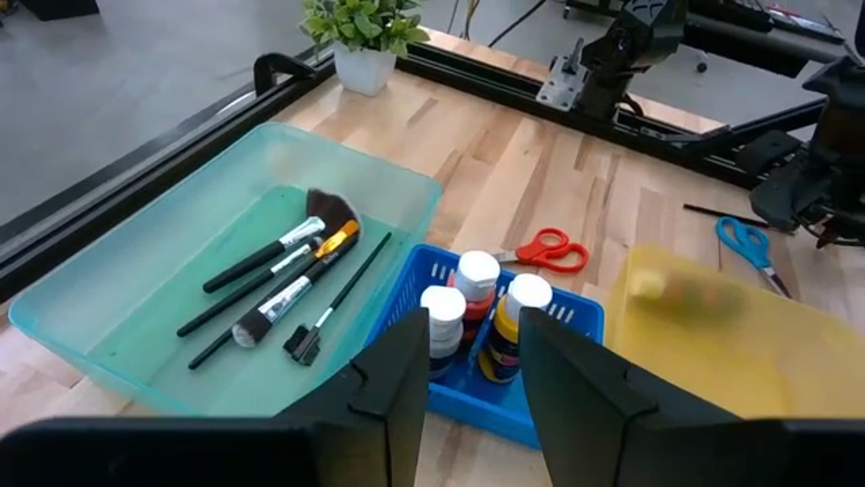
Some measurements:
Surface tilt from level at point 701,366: 1°
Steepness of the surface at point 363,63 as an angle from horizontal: 71°
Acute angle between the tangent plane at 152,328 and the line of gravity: 88°
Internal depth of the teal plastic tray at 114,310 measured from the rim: 0.063 m
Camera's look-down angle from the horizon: 46°
